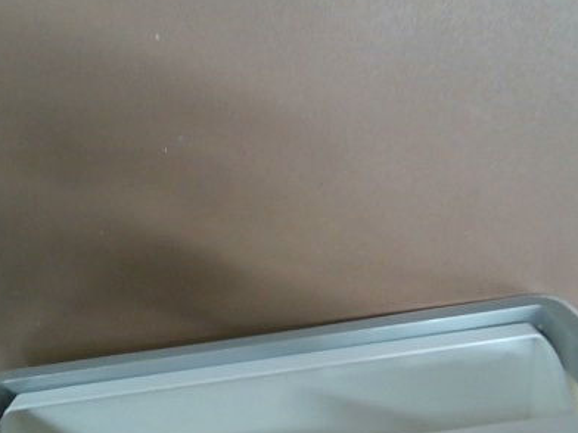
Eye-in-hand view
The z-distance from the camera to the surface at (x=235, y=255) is 264 mm.
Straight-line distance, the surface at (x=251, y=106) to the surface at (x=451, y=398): 160 mm.
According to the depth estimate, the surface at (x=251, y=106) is 242 mm from the camera.
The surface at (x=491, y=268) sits 268 mm from the camera.
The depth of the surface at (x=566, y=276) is 270 mm.
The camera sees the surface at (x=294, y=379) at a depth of 258 mm.
